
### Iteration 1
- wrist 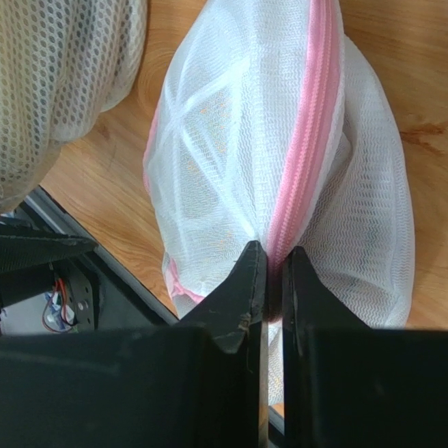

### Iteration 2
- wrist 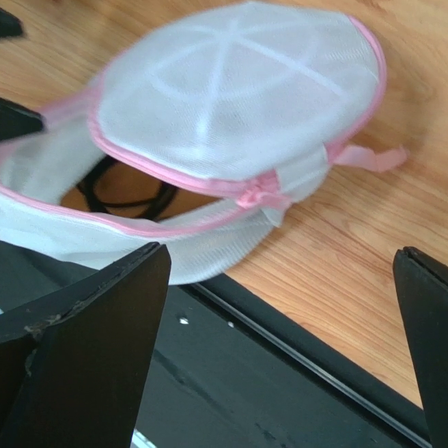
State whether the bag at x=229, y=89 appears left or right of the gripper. left
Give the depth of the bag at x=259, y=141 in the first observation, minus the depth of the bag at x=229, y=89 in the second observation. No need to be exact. -0.07 metres
